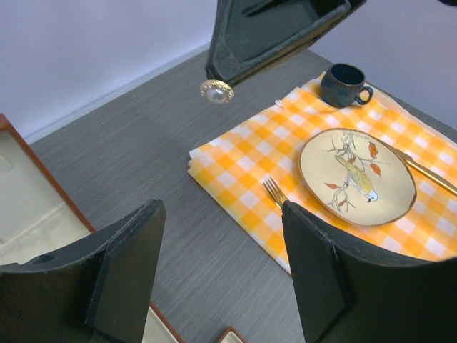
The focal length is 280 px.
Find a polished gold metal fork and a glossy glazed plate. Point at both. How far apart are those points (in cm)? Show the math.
Polished gold metal fork: pixel (278, 196), depth ≈ 46.0 cm
Glossy glazed plate: pixel (354, 174), depth ≈ 49.1 cm
Difference across the image ≈ 14.4 cm
Depth difference = 49.1 - 46.0 = 3.1 cm
Distance = √(difference across the image² + depth difference²) = √(14.4² + 3.1²) = 14.7 cm
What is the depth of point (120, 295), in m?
0.09
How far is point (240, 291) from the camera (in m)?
0.38
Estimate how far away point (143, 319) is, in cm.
11.6
